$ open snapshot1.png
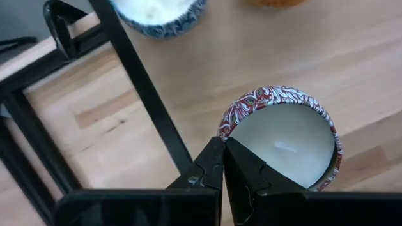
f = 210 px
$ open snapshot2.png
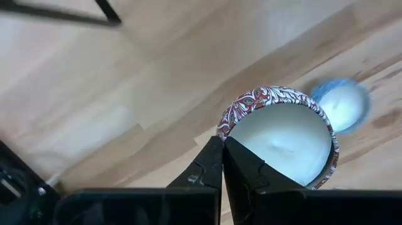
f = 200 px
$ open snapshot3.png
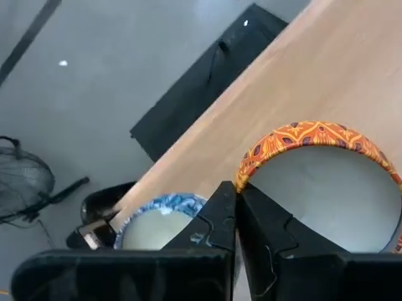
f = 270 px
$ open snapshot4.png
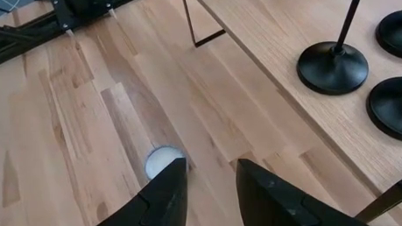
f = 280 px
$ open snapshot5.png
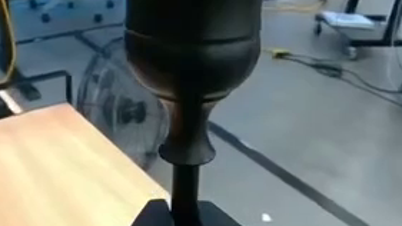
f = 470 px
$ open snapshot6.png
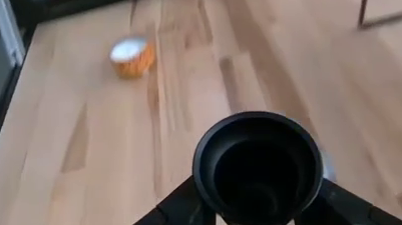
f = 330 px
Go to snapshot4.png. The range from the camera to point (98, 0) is 64cm.
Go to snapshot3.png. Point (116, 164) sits 132cm from the camera.
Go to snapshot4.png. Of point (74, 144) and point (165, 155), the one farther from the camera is point (74, 144).
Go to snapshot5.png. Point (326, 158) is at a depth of 232cm.
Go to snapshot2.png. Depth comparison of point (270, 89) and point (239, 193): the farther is point (270, 89).
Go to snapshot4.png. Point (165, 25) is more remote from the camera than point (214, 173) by 19cm.
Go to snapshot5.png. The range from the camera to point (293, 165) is 223cm.
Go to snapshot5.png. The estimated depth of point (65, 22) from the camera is 349cm.
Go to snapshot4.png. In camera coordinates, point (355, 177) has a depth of 39cm.
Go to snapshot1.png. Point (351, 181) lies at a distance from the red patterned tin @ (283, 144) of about 29cm.
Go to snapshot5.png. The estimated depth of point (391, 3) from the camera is 416cm.
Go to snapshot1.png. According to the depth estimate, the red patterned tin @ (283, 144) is 11cm from the camera.
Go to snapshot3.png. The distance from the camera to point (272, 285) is 6cm.
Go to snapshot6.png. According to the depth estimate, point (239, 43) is 48cm from the camera.
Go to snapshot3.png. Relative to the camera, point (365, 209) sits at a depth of 10cm.
